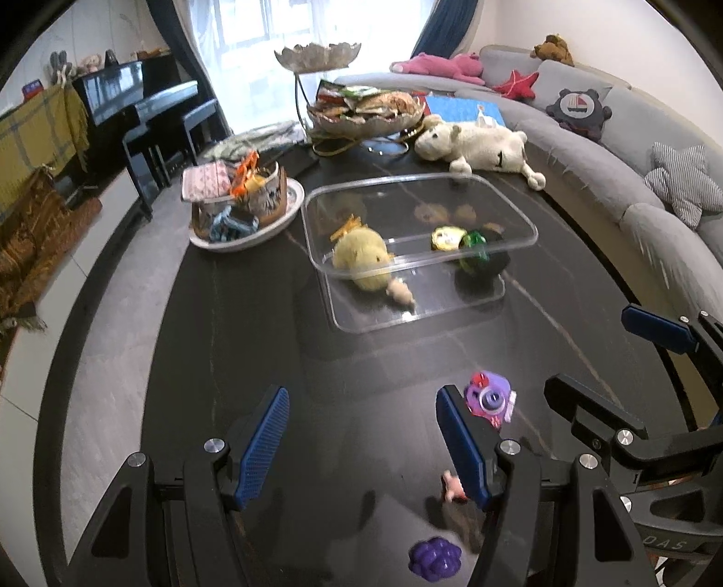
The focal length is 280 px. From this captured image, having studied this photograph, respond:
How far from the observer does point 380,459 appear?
212 millimetres

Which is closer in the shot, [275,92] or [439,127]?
[439,127]

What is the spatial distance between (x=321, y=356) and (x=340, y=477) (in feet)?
0.400

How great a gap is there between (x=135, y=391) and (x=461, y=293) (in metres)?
0.976

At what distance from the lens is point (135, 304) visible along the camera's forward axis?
92.0 cm

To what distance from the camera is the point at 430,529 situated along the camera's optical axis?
167 mm

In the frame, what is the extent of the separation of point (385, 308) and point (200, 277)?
0.896 feet

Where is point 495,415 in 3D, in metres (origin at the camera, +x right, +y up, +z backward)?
(0.117, -0.104, -0.212)

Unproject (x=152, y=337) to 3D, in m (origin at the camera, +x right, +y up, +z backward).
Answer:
(-0.747, -0.141, -0.808)

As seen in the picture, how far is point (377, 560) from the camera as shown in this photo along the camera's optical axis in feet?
0.498

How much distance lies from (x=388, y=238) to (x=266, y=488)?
0.340m

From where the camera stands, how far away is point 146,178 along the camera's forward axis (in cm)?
148.9

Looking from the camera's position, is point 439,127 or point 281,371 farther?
point 439,127

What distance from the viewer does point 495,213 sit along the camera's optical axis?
32.6 cm

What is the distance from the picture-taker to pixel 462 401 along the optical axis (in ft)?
0.323

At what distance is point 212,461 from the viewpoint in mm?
62

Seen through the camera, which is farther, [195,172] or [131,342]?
[131,342]

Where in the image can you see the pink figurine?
(454, 488)
